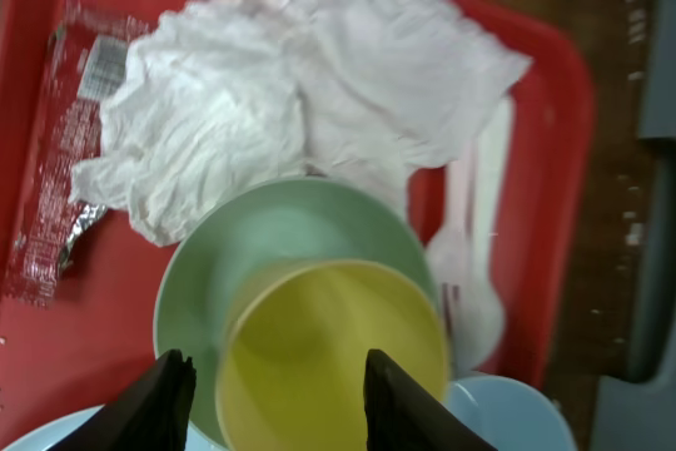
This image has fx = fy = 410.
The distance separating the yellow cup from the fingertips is 4.5 inches.
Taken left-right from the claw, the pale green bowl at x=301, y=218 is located 0.4 inches right.
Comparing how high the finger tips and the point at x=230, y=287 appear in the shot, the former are lower.
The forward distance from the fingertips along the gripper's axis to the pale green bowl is 4.4 inches.
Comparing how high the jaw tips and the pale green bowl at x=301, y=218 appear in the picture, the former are lower.
